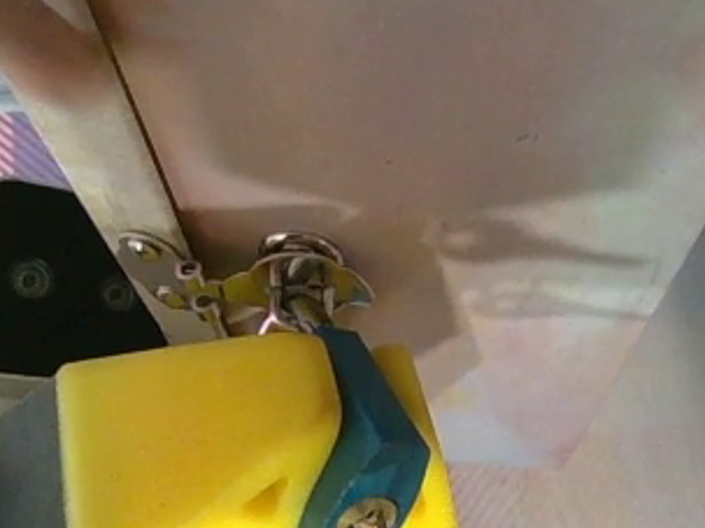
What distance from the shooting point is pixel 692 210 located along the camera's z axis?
0.124m

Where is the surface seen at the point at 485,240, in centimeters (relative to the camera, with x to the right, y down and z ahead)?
(1.9, -0.3, 13.0)

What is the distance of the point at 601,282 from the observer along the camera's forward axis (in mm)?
143

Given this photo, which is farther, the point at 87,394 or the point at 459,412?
the point at 459,412

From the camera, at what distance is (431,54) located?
0.318 feet

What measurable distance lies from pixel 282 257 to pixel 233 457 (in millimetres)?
32

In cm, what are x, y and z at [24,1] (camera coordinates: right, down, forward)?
(-3.1, -2.5, 8.9)

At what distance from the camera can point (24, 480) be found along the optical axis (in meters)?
0.130

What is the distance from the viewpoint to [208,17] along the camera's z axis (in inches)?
3.63

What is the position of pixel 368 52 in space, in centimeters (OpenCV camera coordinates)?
(0.2, -2.2, 9.6)

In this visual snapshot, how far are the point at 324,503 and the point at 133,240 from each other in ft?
0.146

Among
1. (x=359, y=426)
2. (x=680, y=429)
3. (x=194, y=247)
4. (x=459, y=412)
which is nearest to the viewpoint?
(x=359, y=426)

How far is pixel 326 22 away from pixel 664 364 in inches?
8.04

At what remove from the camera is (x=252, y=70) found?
9.9 cm

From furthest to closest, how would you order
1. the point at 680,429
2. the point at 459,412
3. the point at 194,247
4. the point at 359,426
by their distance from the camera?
the point at 680,429 > the point at 459,412 > the point at 194,247 > the point at 359,426

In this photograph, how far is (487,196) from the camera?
12.0 centimetres

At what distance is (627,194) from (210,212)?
0.055m

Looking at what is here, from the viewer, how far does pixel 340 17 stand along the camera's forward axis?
92 millimetres

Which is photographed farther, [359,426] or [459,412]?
[459,412]

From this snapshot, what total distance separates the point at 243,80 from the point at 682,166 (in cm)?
5.6

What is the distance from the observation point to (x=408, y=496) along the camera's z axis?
109mm

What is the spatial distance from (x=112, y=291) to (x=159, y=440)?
0.278 ft

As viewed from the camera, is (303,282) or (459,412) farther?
(459,412)
